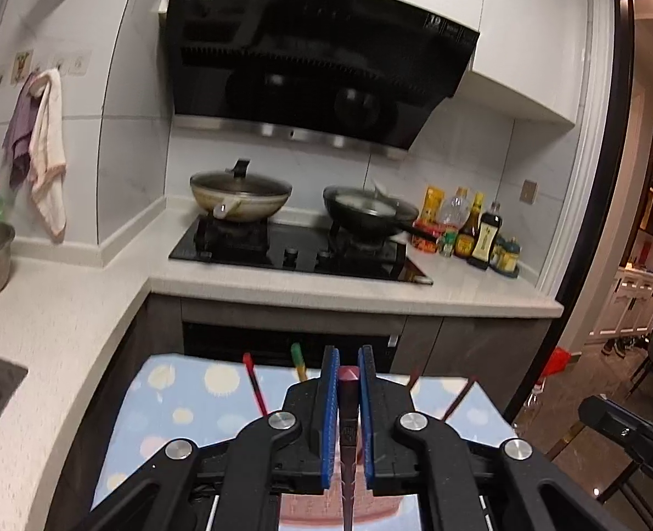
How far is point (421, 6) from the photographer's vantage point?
2.377 feet

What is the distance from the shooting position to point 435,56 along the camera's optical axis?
0.814 meters

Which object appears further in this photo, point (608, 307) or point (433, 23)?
point (608, 307)

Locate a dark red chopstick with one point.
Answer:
[348,493]

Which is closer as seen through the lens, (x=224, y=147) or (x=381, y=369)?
(x=381, y=369)

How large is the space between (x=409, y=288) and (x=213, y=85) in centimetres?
89.6

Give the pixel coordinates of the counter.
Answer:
(46, 328)

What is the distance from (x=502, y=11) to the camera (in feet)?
2.454

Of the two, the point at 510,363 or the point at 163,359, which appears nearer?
the point at 163,359

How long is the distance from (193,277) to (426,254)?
33.93 inches

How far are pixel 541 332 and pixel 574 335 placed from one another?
1439 millimetres

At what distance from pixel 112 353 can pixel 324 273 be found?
0.575 metres

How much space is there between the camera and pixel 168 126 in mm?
1077

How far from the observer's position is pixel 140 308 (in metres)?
0.703

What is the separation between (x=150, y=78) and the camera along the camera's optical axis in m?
0.774

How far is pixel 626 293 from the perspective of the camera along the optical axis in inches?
91.00

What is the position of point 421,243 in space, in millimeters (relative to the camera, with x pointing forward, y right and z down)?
(1279, 367, -86)

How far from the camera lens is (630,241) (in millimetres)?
2031

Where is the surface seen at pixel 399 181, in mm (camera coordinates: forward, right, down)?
(1341, 297, -347)
